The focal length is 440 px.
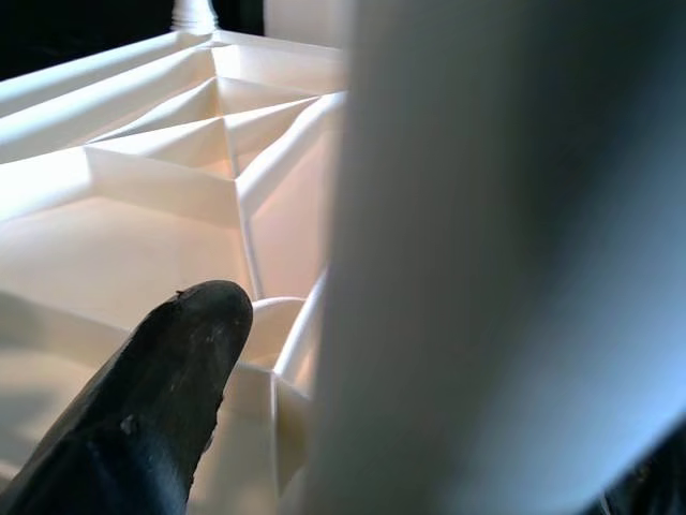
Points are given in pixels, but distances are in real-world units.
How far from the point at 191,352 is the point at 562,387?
0.06 m

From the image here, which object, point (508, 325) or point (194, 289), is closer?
point (508, 325)

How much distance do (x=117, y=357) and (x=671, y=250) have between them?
8.7cm

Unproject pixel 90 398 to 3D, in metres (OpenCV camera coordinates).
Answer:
(-0.037, 0.021, 0.063)

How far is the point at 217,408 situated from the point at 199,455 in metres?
0.01

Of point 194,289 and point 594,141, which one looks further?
point 194,289

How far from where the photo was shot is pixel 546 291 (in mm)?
50

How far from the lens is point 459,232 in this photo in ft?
0.19

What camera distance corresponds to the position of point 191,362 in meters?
0.07

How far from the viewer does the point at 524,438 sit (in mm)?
58

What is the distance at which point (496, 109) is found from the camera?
0.194 feet

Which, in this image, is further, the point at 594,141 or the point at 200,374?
the point at 200,374

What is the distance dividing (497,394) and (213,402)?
5.0 cm

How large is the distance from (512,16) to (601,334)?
0.04 metres

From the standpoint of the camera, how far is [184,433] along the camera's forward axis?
68mm

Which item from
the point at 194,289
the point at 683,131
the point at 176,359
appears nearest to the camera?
the point at 683,131

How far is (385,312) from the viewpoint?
7.1 centimetres

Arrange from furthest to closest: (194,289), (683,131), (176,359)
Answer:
(194,289) > (176,359) > (683,131)

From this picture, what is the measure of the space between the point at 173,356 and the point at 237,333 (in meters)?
0.02

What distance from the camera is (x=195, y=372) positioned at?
0.232 ft

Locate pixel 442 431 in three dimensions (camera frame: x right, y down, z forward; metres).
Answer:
(0.014, 0.026, 0.063)

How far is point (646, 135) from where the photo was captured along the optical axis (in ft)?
0.14

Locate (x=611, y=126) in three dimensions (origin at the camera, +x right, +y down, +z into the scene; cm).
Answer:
(2.6, -1.2, 4.2)
